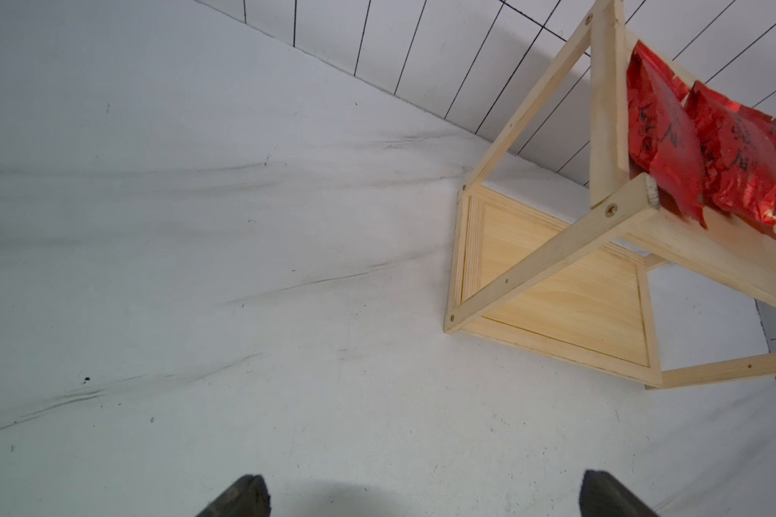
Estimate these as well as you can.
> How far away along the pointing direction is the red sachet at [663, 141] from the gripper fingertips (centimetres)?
The red sachet at [663, 141] is 13.0 centimetres ahead.
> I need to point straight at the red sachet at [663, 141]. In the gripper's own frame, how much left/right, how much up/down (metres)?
Go 0.131 metres to the right and 0.078 metres up.
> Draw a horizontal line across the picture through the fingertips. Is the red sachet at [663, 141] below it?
No.
